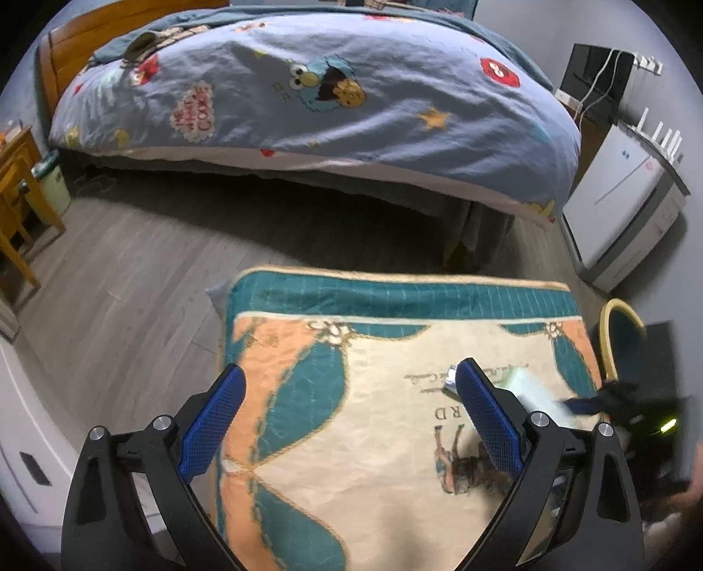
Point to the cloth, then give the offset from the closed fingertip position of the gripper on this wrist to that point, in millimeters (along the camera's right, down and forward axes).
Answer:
[352,439], offset (0, 106, 96)

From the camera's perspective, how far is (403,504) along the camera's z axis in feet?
0.631

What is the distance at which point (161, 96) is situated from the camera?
1.419ft

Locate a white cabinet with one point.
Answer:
(624, 198)

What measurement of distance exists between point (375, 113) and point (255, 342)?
406mm

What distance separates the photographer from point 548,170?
31.9 centimetres

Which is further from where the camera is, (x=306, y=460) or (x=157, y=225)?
(x=157, y=225)

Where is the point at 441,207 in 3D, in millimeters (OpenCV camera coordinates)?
(181, -167, 506)

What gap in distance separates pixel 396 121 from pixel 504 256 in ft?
1.850

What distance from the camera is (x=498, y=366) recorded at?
0.286 meters

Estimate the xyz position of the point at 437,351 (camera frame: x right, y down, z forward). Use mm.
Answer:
(96, 69, 290)

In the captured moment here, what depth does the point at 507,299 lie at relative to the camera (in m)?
0.341

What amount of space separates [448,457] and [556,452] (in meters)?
0.218

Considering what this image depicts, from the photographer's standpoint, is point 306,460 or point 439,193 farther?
point 439,193

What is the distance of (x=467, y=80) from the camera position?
0.315m

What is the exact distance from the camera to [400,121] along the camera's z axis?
38.5 centimetres

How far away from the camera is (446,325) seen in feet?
1.014

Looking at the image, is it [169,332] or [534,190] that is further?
[169,332]

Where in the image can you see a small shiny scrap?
(451, 379)

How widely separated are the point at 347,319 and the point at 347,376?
64 mm

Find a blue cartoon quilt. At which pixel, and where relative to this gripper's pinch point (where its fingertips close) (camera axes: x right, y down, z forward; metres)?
(308, 88), offset (-0.081, -0.407, 0.263)
